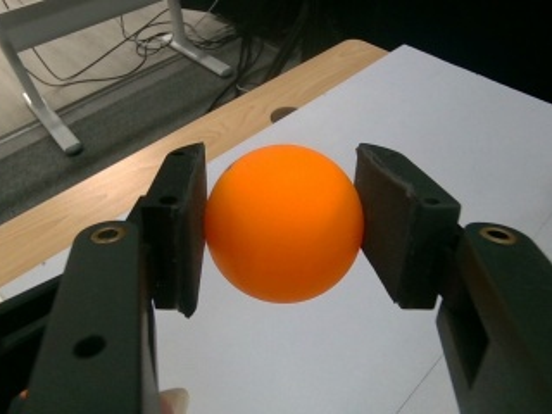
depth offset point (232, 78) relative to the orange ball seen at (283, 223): 68.6 inches
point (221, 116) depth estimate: 21.1 inches
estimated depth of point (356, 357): 11.6 inches
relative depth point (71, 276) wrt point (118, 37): -82.2 inches
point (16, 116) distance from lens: 64.6 inches
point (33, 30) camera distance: 56.9 inches
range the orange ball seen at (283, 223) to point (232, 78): 73.6 inches
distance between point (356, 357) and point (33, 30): 69.2 inches
